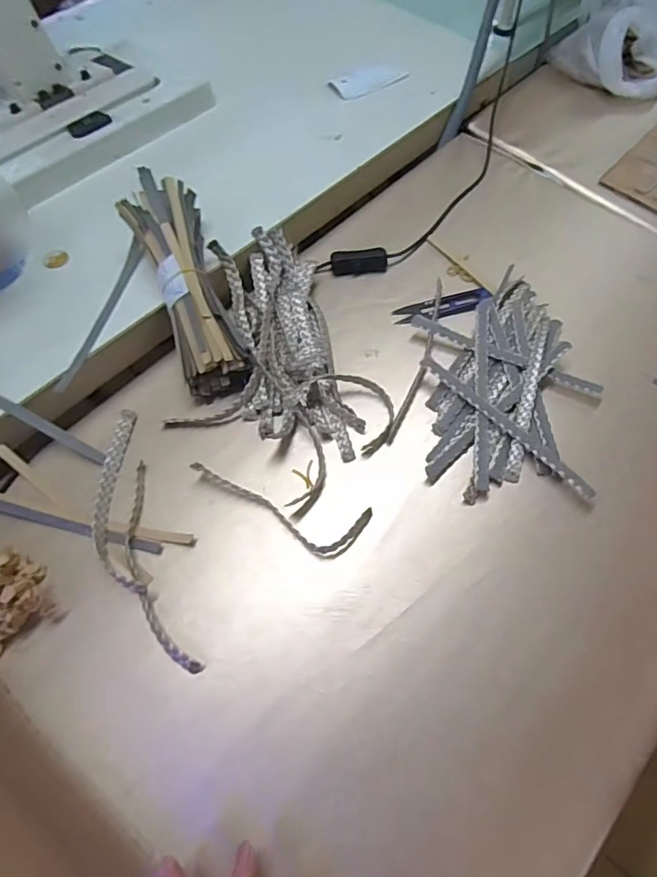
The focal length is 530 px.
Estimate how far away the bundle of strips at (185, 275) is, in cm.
50.0
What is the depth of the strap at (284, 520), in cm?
44.1
